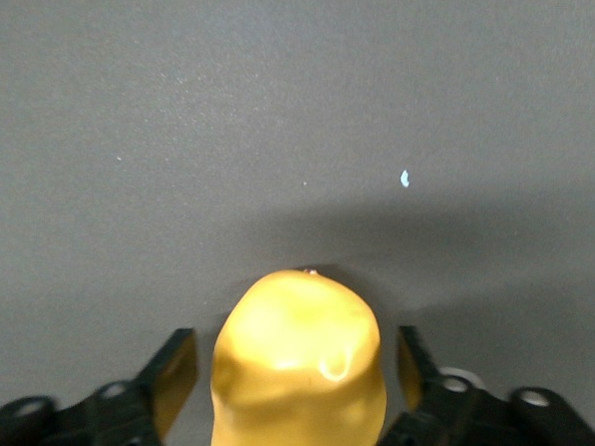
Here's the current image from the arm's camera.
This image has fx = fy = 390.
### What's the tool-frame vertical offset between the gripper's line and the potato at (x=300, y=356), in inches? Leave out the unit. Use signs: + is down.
-0.7

